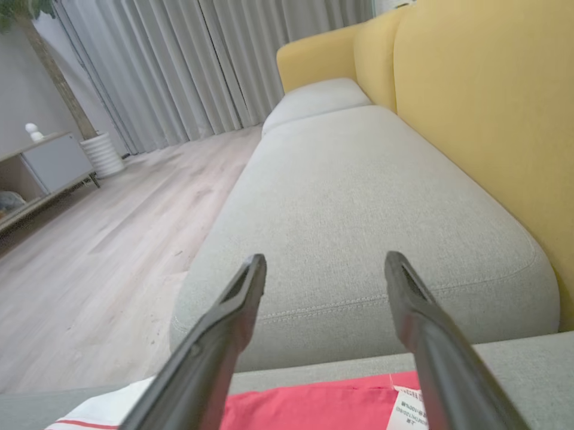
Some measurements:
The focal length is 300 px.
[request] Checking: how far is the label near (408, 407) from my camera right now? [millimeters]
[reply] 193 millimeters
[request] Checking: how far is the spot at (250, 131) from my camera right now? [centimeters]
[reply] 315.3 centimeters
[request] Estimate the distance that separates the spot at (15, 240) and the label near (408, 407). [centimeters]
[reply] 271.1 centimeters
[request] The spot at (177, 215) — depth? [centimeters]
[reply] 169.7 centimeters
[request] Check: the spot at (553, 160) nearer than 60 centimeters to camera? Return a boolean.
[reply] true
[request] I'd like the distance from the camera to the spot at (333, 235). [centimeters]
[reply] 45.3 centimeters
